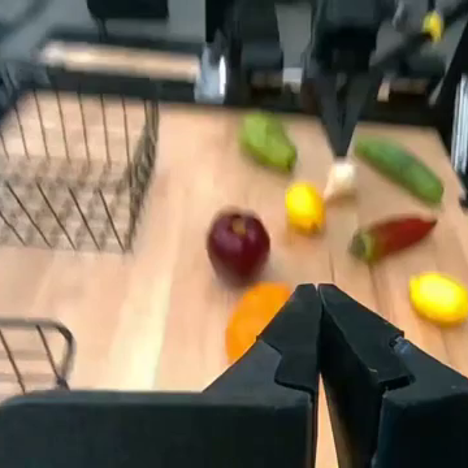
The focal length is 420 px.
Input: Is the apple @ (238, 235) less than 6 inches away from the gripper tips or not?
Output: no
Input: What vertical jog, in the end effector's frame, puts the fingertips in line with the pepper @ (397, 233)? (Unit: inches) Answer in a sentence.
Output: The up/down move of the end effector in its own frame that lines it up with the pepper @ (397, 233) is 4.8 inches down.
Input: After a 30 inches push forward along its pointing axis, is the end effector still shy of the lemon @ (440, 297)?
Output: no
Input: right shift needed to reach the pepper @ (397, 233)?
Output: yes
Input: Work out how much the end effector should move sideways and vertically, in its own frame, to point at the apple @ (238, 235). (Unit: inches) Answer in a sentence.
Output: In the gripper frame, pointing the fingers straight at the apple @ (238, 235) calls for a shift of 2.0 inches left and 3.6 inches down.
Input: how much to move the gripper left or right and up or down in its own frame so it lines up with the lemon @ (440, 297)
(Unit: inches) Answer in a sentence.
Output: In gripper coordinates, pointing the fingers straight at the lemon @ (440, 297) calls for a shift of 6.5 inches right and 6.3 inches down.
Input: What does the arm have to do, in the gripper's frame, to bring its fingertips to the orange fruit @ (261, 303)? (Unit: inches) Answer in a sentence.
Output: Move the gripper 1.0 inches left, 5.6 inches down and 10.4 inches forward.
